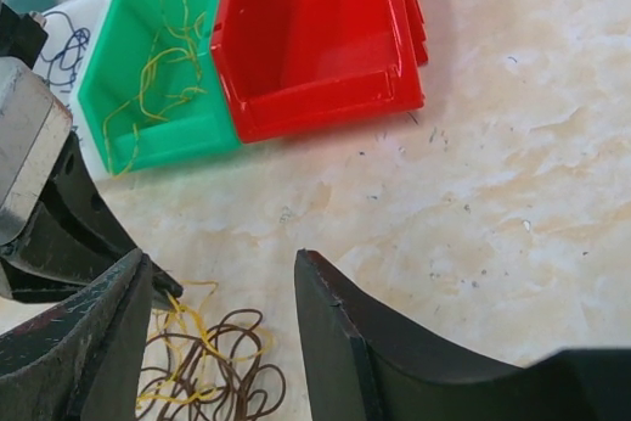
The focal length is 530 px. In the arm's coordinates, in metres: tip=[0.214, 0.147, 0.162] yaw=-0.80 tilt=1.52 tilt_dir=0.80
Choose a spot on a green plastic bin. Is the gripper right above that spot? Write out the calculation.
Green plastic bin: at (193, 134)
Where the gripper would land: (393, 391)
Gap right in the picture ≈ -0.095 m
Gap up in the picture ≈ 0.178 m
Picture right, in the arm's axes = (cos(yaw), sin(yaw)) = (cos(-0.80), sin(-0.80)) = (0.697, -0.717)
Picture up, in the arm's axes = (-sin(yaw), cos(yaw)) = (0.717, 0.697)
Move = gap right * picture right + gap up * picture up = -0.095 * (0.697, -0.717) + 0.178 * (0.717, 0.697) = (0.061, 0.192) m
Goal = tip + move = (0.214, 0.147) + (0.061, 0.192) = (0.275, 0.339) m
Length of the move = sqrt(0.061^2 + 0.192^2) = 0.201 m
Lined up (within 0.02 m)? 0.201 >= 0.02, so no
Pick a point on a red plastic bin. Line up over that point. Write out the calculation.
Red plastic bin: at (319, 29)
Where the gripper would land: (393, 391)
Gap right in the picture ≈ -0.004 m
Gap up in the picture ≈ 0.270 m
Picture right, in the arm's axes = (cos(yaw), sin(yaw)) = (cos(-0.80), sin(-0.80)) = (0.697, -0.717)
Picture up, in the arm's axes = (-sin(yaw), cos(yaw)) = (0.717, 0.697)
Move = gap right * picture right + gap up * picture up = -0.004 * (0.697, -0.717) + 0.270 * (0.717, 0.697) = (0.191, 0.191) m
Goal = tip + move = (0.214, 0.147) + (0.191, 0.191) = (0.405, 0.338) m
Length of the move = sqrt(0.191^2 + 0.191^2) = 0.270 m
Already lined up (within 0.02 m)? 0.270 >= 0.02, so no
